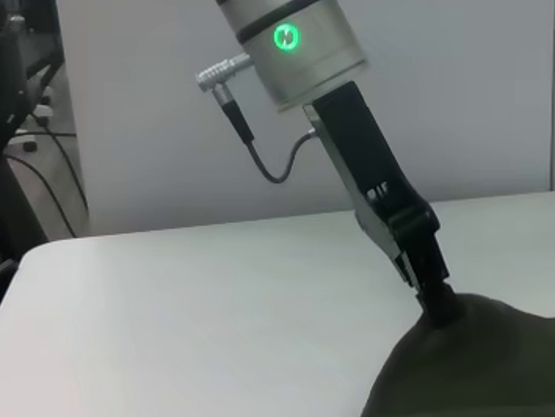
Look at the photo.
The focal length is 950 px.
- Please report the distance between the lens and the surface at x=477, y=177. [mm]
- 822 millimetres
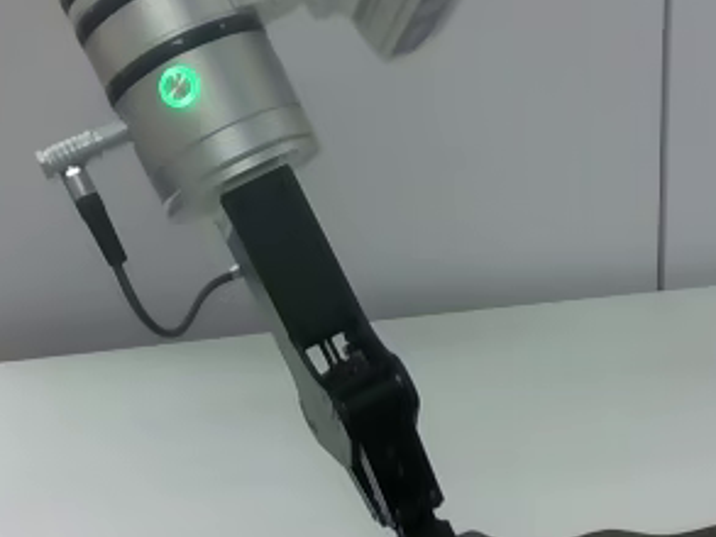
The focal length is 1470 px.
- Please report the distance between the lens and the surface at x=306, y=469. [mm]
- 623 millimetres
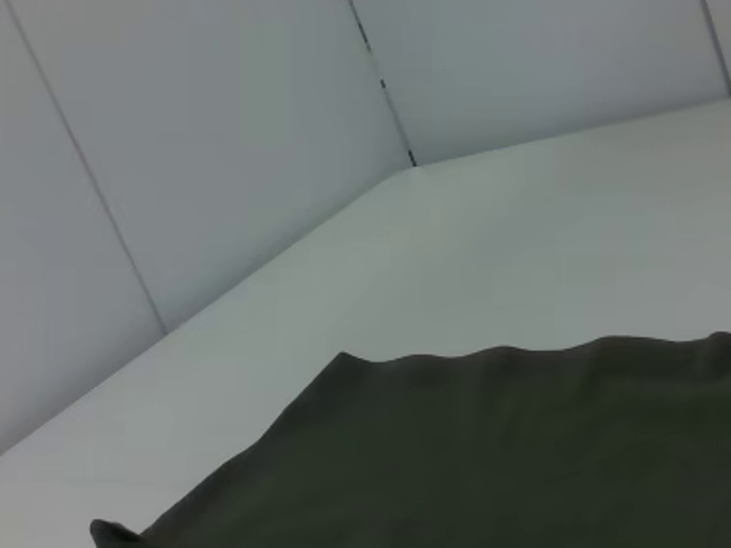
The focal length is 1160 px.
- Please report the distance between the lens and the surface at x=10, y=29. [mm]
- 976 millimetres
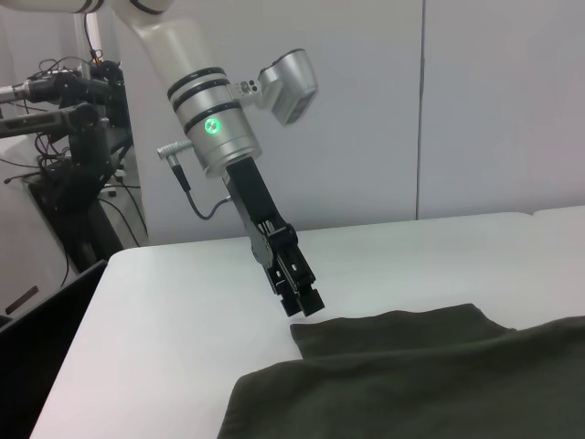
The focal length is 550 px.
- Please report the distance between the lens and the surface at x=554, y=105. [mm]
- 791 millimetres
